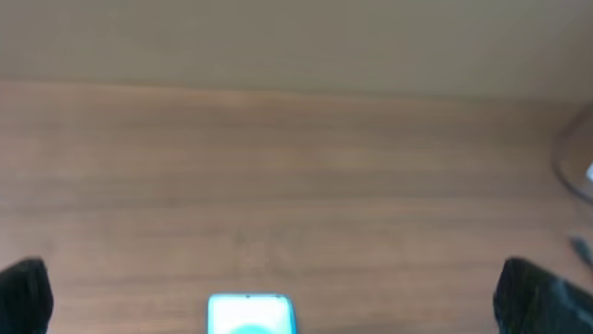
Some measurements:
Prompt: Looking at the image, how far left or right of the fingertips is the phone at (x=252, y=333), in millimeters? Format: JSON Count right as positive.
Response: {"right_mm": -19}

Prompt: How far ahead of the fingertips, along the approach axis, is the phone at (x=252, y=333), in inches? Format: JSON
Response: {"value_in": 7.1}

